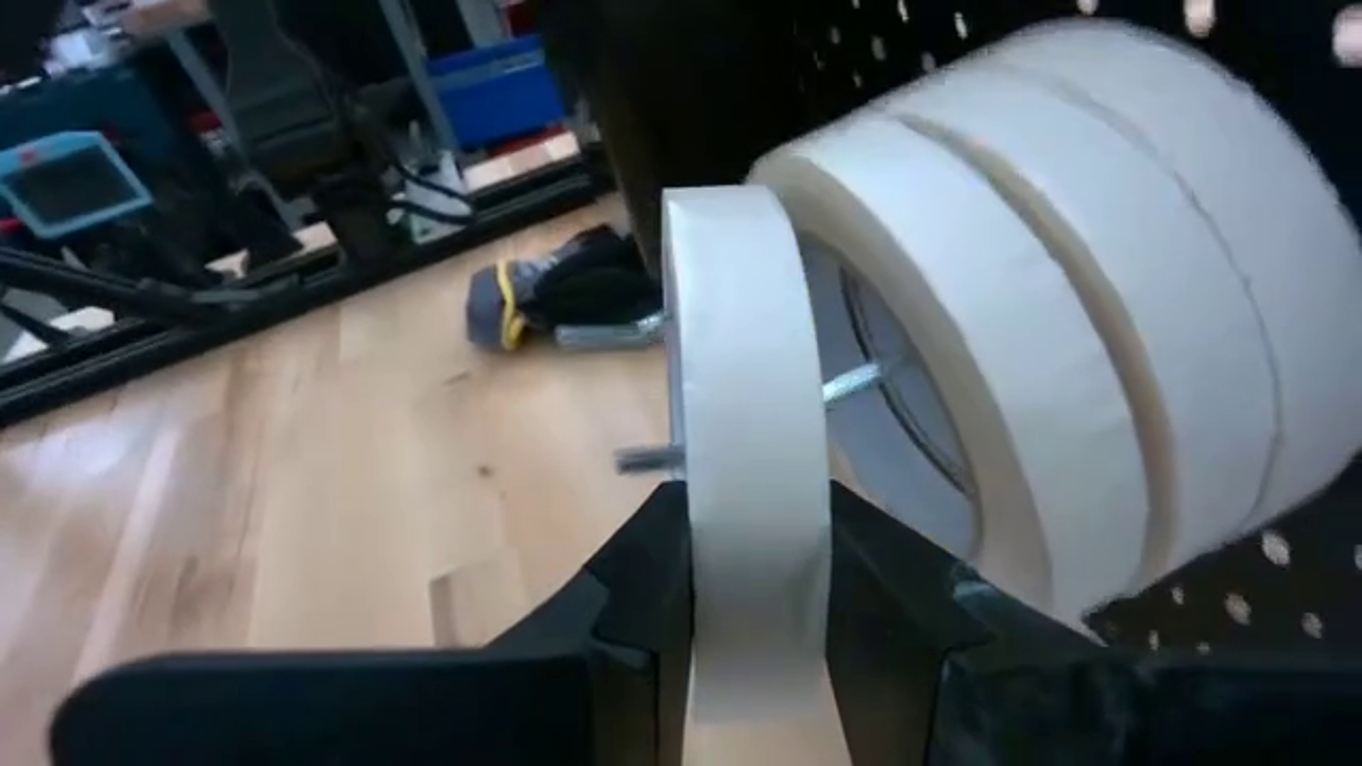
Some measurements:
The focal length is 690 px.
Prompt: If you listed the objects in the order a Hebrew reader scans a line, which comes first, the outermost roll @ (1109,209) or the white tape roll @ (750,426)?
Response: The outermost roll

Prompt: Which image direction, right or left, takes a centred tool away from the outermost roll @ (1109,209)?
Response: Left

